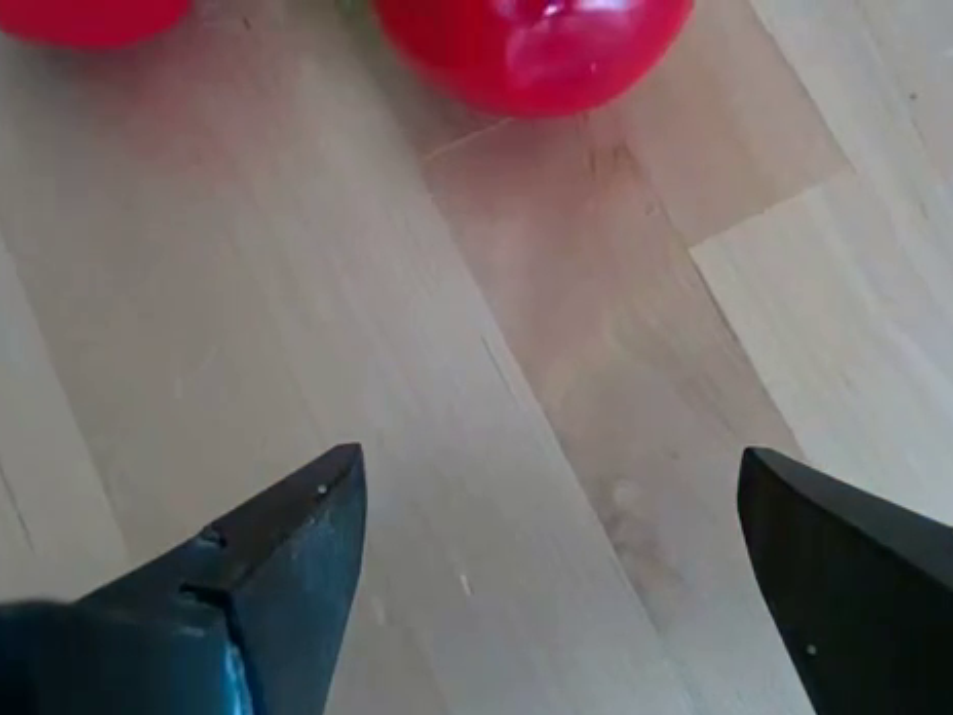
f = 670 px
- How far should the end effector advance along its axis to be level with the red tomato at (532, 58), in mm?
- 41 millimeters
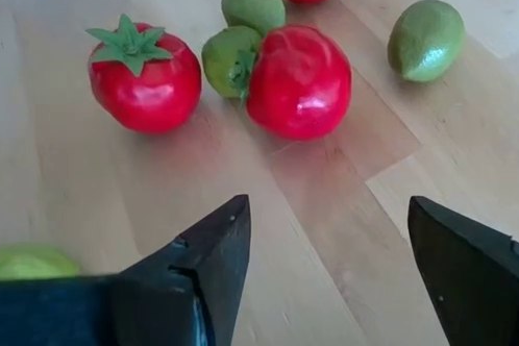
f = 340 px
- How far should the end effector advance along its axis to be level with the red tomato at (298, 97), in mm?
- 92 millimeters
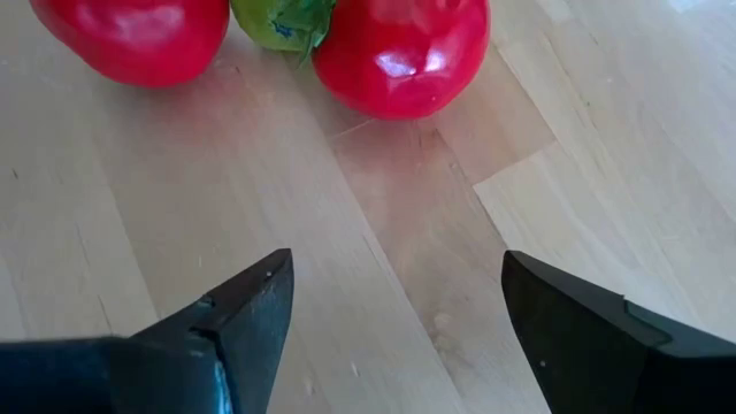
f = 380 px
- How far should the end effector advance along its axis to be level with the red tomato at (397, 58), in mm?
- 43 millimeters
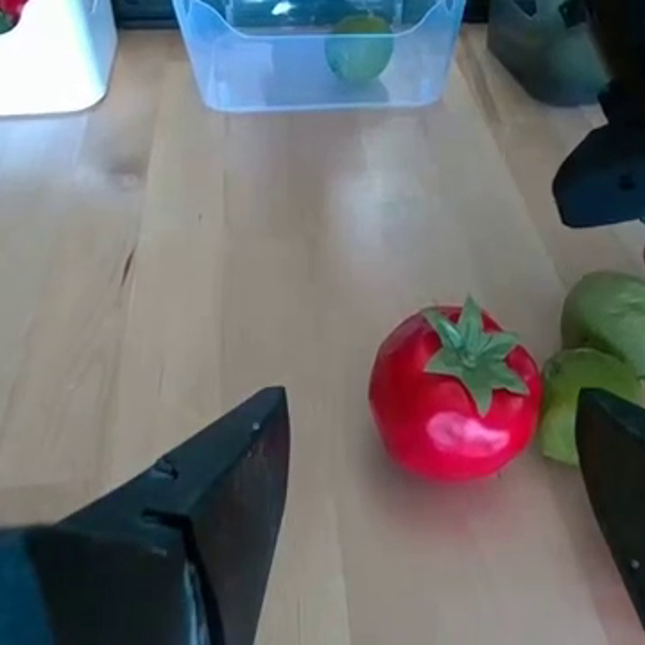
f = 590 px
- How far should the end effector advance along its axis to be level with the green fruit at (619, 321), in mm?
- 153 millimeters
